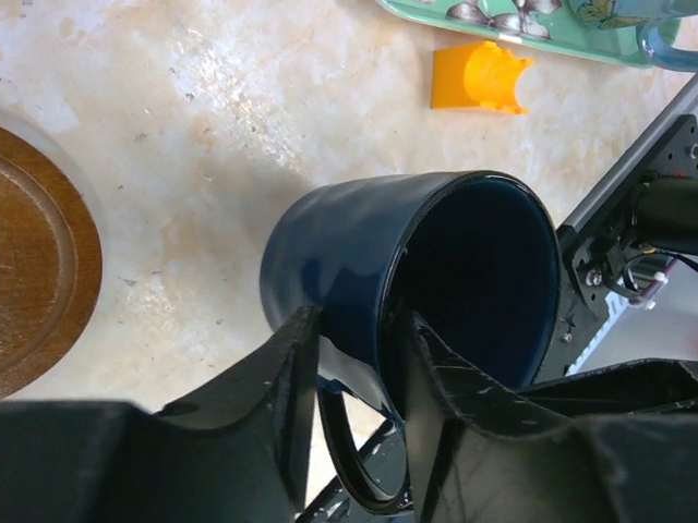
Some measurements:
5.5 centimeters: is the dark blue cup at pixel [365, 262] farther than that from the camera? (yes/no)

yes

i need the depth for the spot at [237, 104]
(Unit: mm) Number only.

211

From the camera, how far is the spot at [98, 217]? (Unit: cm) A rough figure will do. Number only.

19

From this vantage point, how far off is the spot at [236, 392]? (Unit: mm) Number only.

81

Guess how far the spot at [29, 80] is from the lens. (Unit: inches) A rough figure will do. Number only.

7

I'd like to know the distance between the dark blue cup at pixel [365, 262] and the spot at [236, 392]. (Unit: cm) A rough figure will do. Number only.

6

